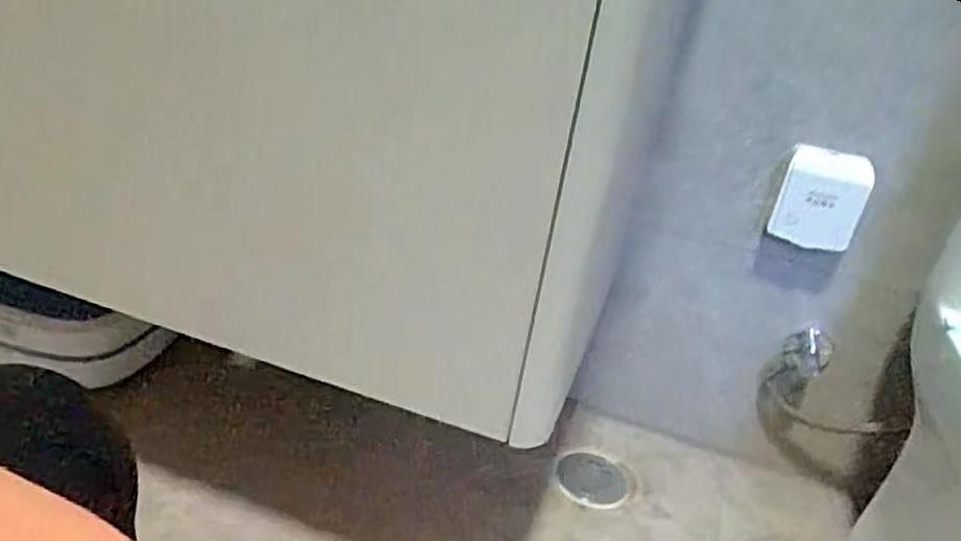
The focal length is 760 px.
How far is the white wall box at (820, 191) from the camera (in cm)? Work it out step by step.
Edge pixels: (839, 151), (804, 248)
Physical span ≈ 12.5 cm
Span in the image = √((839 - 804)² + (248 - 151)²) = 103 px
Depth = focal length · physical span / span in the image = 760 · 12.5 / 103 = 92.2 cm
